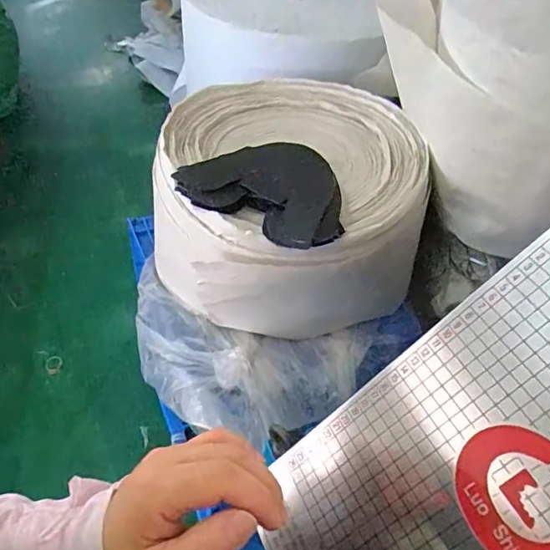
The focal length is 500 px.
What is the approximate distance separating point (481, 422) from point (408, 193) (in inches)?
16.48

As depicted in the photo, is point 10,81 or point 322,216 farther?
point 10,81

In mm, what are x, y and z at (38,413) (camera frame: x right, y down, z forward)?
(-717, 419, 1528)

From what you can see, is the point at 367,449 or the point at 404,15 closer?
the point at 367,449

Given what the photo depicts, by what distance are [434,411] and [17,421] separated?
1512mm

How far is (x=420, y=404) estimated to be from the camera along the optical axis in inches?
14.01

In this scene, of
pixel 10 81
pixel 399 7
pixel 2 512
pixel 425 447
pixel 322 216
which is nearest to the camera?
pixel 2 512

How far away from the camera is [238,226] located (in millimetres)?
651

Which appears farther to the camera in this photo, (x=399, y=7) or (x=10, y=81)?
(x=10, y=81)

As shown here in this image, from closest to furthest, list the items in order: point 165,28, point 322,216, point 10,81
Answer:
point 322,216, point 165,28, point 10,81

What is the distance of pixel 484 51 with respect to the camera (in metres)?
0.551

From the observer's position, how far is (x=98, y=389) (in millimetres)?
1550

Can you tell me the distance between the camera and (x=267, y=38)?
3.275ft

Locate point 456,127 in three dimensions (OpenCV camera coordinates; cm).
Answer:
(24.2, -19.7, 66.1)

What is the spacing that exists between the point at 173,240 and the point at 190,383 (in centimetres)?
20.9

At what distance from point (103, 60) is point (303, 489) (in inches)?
86.68

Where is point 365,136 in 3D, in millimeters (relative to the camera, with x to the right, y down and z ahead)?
(148, -226, 807)

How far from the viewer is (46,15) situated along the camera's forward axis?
2341mm

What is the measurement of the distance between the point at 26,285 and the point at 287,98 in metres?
1.131

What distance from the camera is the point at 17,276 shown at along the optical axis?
1583 millimetres

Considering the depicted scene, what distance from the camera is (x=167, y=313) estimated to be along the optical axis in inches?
32.51

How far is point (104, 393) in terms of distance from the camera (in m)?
1.556

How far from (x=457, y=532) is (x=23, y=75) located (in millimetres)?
2496
